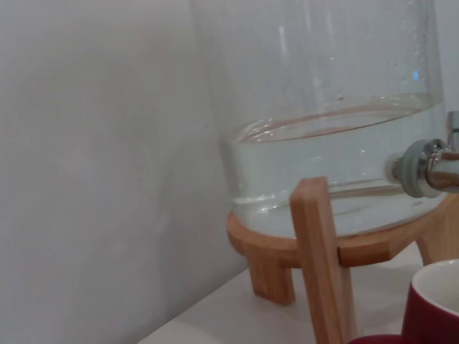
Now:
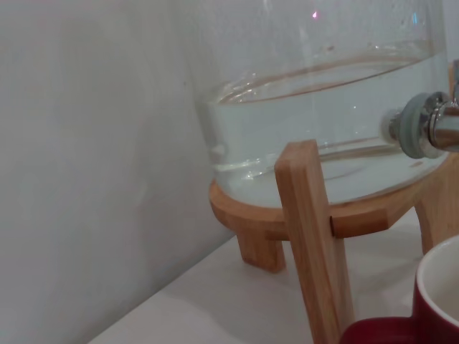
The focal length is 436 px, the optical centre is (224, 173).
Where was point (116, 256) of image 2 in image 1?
[134, 282]
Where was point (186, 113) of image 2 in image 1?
[205, 151]
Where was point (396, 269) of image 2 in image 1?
[401, 305]
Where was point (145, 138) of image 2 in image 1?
[167, 172]
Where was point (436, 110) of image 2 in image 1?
[433, 154]
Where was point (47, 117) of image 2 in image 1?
[82, 150]
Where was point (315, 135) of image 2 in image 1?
[325, 173]
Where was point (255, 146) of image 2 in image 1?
[271, 181]
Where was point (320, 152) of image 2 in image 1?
[329, 190]
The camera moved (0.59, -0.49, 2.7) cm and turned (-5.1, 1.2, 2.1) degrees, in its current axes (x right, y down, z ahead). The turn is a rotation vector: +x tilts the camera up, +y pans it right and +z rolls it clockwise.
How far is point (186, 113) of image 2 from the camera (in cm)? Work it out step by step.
Match in image 1: (205, 151)
Lens distortion: small
Without the rotation = (205, 151) rotated by (5.1, -1.2, -2.1) degrees = (194, 113)
Shift in x = 194 − 186 = 8 px, too small to triangulate
Depth by eye ≈ 41.2 cm
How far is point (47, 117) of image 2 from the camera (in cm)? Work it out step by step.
Match in image 1: (82, 150)
Lens distortion: small
Without the rotation = (82, 150) rotated by (5.1, -1.2, -2.1) degrees = (69, 116)
Shift in x = 69 − 47 = 22 px
Pixels from centre = 69 − 224 = -155 px
Depth = (focal length × move right − pixels from centre × move ahead) / shift = (436 × 0.59 − (-155) × 2.7) / 22 = (257.24 − (-418.5)) / 22 = 675.74 / 22 = 30.7 cm
